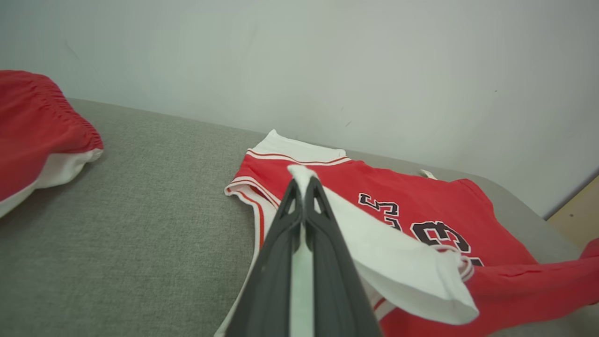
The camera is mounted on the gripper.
Input: Estimate how far from the lens the spot at pixel 57,184 is. Give it in inches.
Output: About 6.4 inches
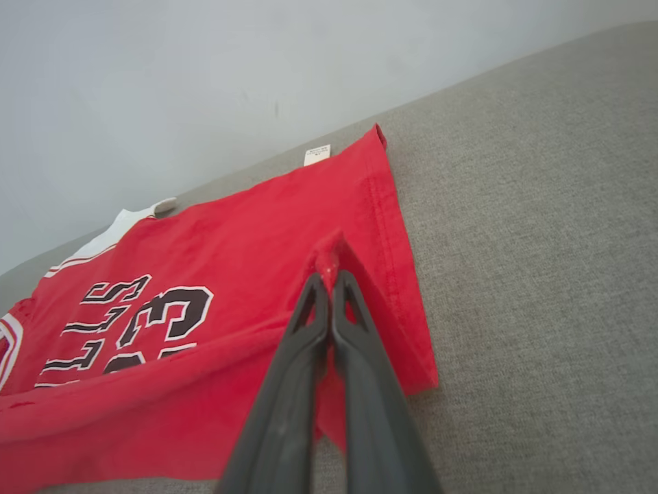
Input: Estimate how far from the lens the spot at pixel 359,41 is. Give it in inches.
Output: About 16.5 inches
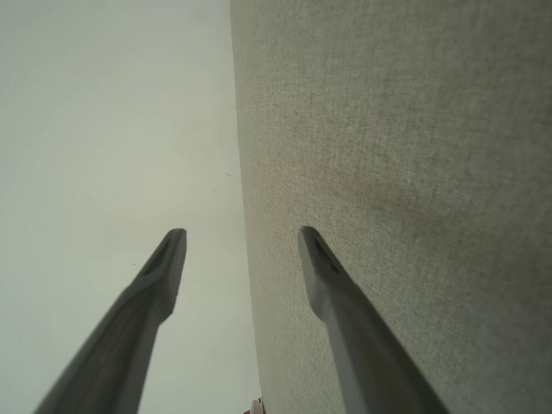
Input: Estimate how far from the lens the spot at pixel 277,221 is. Give it in inches.
Output: About 9.4 inches
